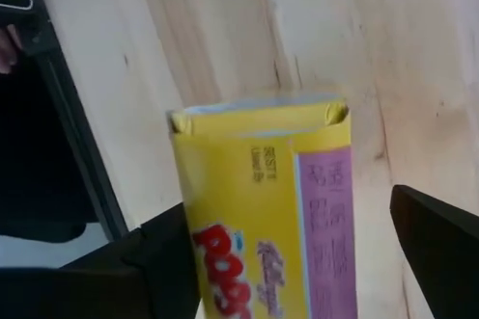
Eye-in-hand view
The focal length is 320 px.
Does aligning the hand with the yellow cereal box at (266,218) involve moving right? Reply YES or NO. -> NO
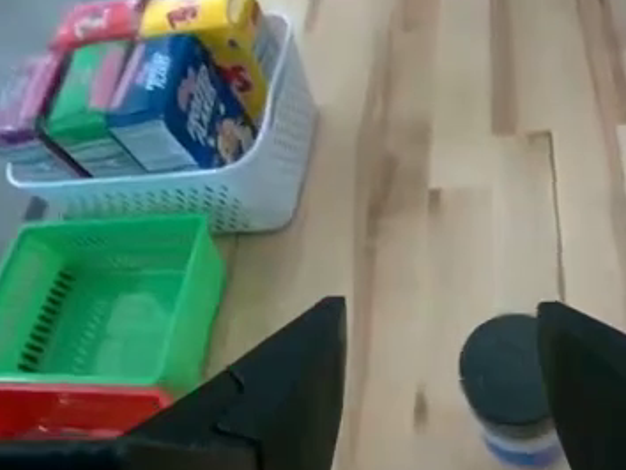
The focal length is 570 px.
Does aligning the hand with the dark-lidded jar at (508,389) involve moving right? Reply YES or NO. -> YES
